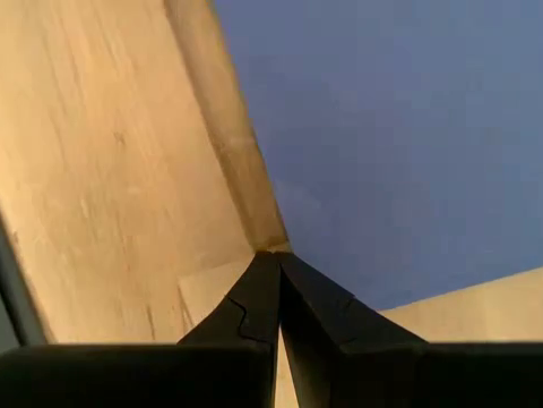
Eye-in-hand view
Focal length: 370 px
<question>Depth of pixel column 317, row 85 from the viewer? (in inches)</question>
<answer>The depth is 3.6in.</answer>
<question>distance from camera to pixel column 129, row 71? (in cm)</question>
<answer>Roughly 9.0cm.</answer>
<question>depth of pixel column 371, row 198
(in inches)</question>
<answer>I'd estimate 3.8in.</answer>
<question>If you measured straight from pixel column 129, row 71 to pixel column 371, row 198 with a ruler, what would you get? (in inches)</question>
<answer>Roughly 2.7in in a straight line.</answer>
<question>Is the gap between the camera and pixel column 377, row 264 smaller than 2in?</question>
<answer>no</answer>
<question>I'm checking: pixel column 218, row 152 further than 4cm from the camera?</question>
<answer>yes</answer>
